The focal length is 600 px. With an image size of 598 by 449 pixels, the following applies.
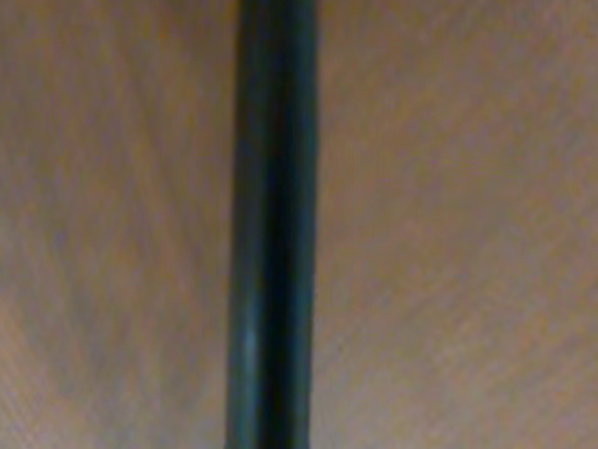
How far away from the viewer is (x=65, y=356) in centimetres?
13.8

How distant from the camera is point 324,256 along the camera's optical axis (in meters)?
0.144

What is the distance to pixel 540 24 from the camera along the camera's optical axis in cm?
14.4

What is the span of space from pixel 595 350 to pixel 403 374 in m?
0.051

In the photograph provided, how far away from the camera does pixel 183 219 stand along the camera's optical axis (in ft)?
0.454

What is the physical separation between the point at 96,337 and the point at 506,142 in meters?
0.109

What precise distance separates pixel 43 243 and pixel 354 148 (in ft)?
0.246

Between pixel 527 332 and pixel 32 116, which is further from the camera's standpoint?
pixel 527 332

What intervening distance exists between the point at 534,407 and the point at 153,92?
0.124 meters

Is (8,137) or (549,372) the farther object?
(549,372)

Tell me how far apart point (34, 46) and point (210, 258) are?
61 mm

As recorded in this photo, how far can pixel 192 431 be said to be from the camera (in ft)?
0.474

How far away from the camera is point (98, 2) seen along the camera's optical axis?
13.1 centimetres

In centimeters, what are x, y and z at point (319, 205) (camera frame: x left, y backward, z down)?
(-0.5, -14.1, -0.4)

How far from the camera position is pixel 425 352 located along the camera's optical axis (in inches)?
5.90

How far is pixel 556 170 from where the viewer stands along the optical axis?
0.149 metres

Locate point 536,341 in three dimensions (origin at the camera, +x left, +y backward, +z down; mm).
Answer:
(-61, -153, 30)

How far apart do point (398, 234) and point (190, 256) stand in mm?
50

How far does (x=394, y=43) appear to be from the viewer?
0.140 meters

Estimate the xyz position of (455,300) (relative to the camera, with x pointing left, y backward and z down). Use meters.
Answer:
(-0.039, -0.149, 0.019)
